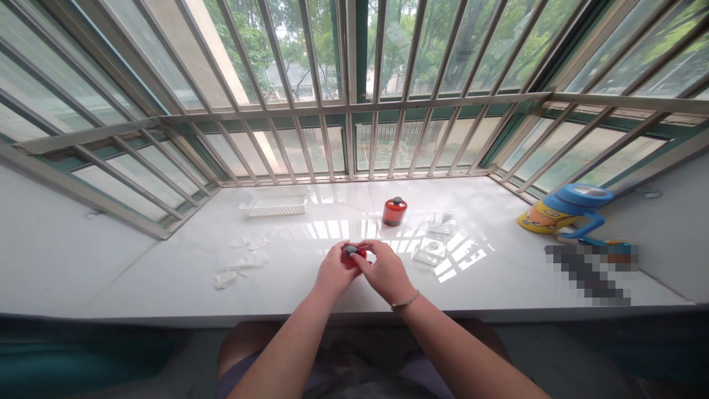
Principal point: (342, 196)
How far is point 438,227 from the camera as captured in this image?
606 mm

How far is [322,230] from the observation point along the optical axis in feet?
4.25

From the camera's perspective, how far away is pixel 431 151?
634.7 cm

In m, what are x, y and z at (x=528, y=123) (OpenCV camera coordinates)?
(0.730, -0.383, 0.672)

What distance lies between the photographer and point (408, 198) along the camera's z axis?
1022mm

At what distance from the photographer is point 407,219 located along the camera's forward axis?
50.74 inches

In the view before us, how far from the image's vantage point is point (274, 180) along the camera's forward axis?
0.88 metres

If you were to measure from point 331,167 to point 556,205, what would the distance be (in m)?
0.78

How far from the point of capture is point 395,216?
58.1 cm

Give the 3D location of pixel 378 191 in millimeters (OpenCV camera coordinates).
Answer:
(194, -44, 935)

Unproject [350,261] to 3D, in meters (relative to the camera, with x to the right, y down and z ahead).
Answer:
(0.018, 0.211, 0.426)

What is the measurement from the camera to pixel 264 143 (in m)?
2.08

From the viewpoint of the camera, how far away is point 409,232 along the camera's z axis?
53.52 inches
